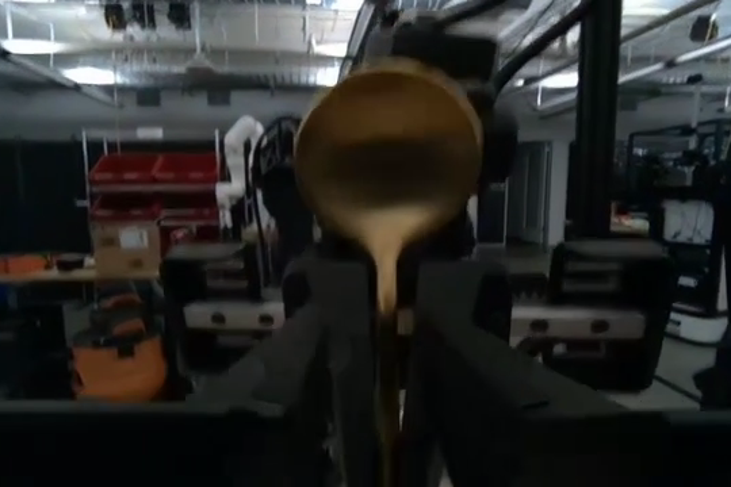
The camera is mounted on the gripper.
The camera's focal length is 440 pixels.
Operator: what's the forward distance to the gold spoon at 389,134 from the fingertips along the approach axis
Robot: It's 1.1 inches.
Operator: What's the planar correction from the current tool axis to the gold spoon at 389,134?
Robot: Go 0.1 inches right and 1.7 inches up.
